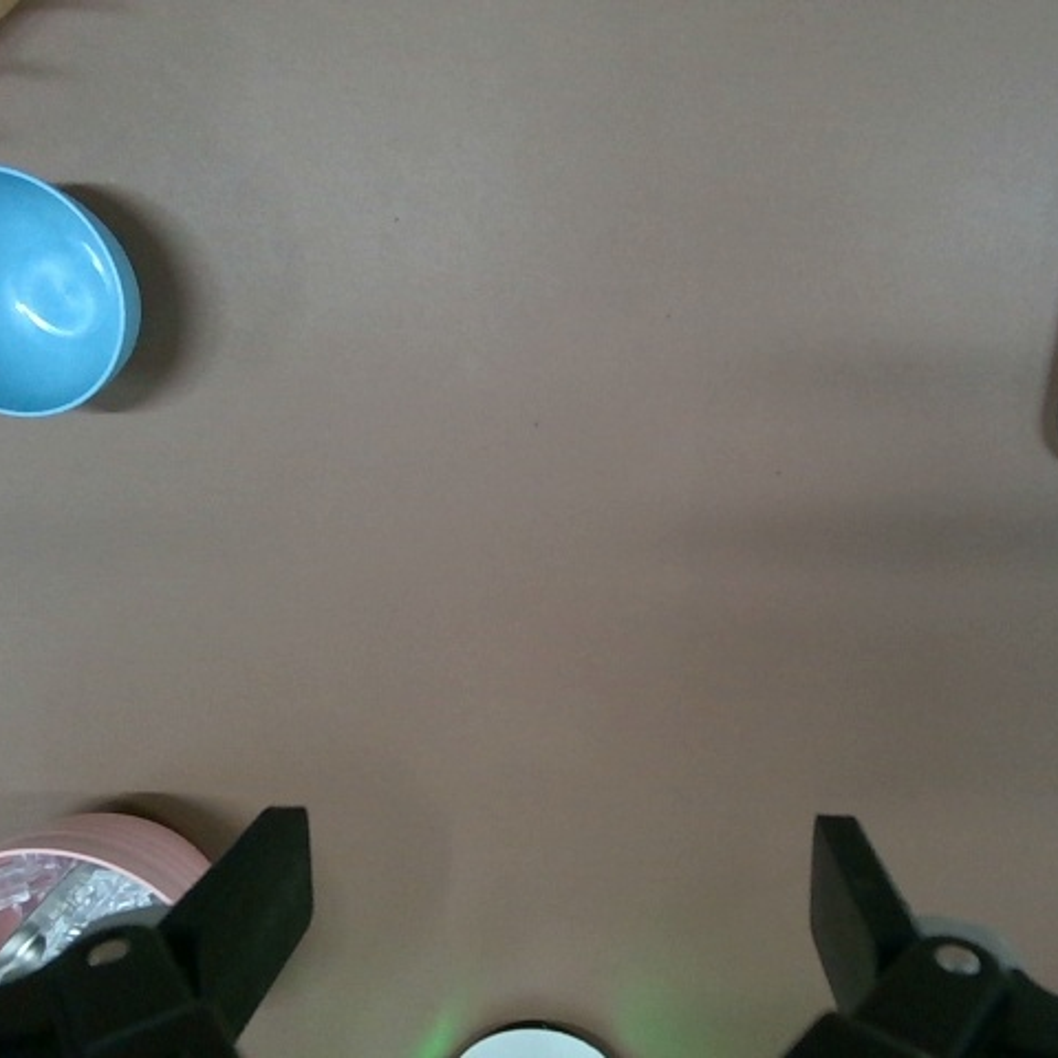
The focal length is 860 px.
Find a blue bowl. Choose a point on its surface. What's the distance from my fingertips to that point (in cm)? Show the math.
Where the fingertips would meet: at (564, 861), depth ≈ 16.4 cm
Blue bowl: at (20, 285), depth ≈ 49.7 cm
Ahead = object depth - fingertip depth = 49.7 - 16.4 = 33.3 cm
Right of the fingertips ≈ -34.0 cm
Down from the fingertips ≈ -21.1 cm
Total distance = sqrt(ahead^2 + right^2 + down^2) = sqrt(33.3^2 + (-34.0)^2 + (-21.1)^2) = 52.1 cm
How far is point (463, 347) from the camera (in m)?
0.52
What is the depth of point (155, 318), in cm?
51.6
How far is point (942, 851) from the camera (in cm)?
62.0
